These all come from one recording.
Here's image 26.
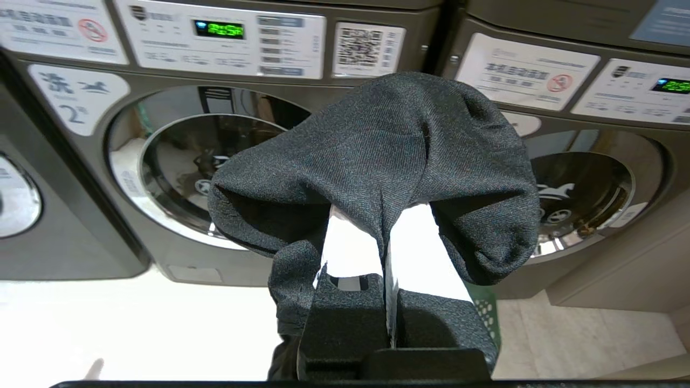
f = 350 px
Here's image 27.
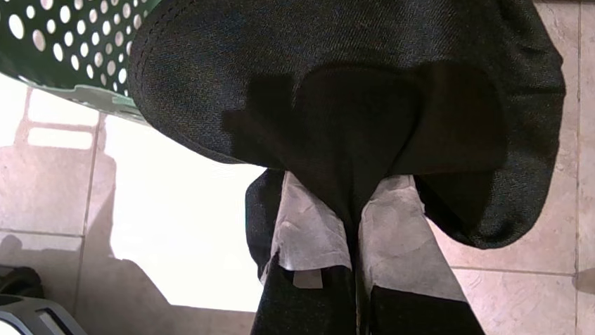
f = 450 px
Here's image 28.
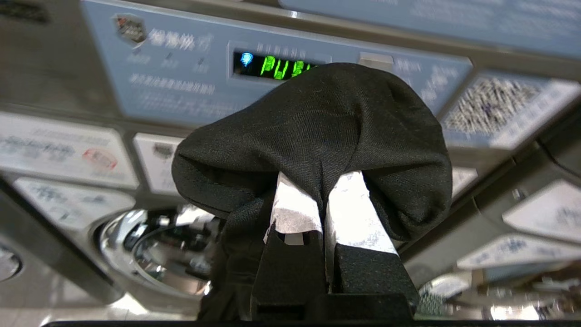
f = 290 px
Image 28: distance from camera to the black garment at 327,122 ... 12.0 cm.
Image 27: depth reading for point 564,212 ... 62.9 cm.
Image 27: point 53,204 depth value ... 59.7 cm.
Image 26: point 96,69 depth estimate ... 54.7 cm.
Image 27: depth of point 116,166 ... 60.4 cm.
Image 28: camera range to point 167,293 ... 74.8 cm.
